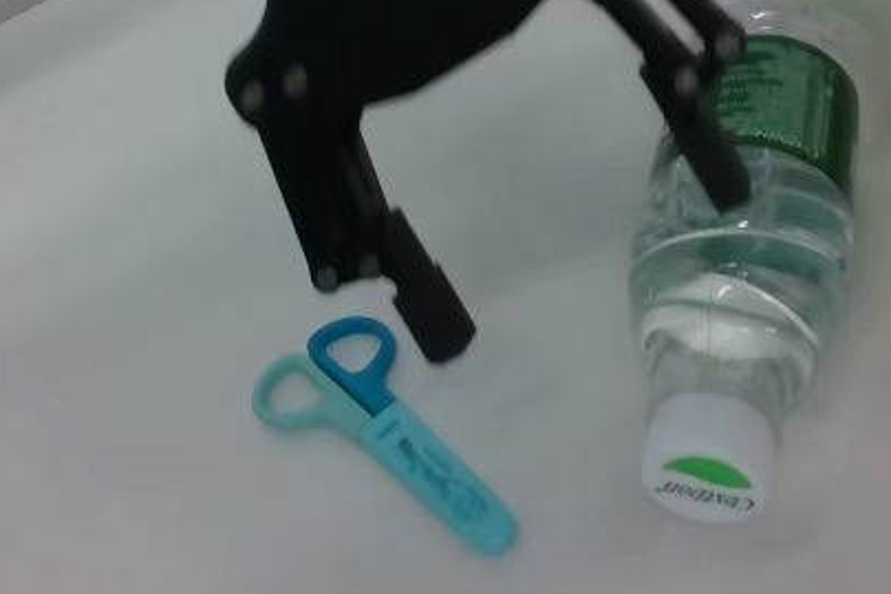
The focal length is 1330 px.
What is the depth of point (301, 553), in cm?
39.9
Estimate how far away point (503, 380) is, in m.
0.423
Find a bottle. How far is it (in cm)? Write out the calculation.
Pixel: (739, 290)
Endpoints: (636, 248), (846, 278)
Apparent span = sqrt((846 - 636)^2 + (278 - 248)^2) = 212 px
True span: about 5.6 cm
Depth = focal length * true span / apparent span = 1330 * 5.6 / 212 = 35.1 cm
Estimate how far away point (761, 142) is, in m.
0.376
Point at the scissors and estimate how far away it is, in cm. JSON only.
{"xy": [358, 402], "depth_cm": 42.8}
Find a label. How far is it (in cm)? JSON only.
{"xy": [784, 98], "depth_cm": 38.8}
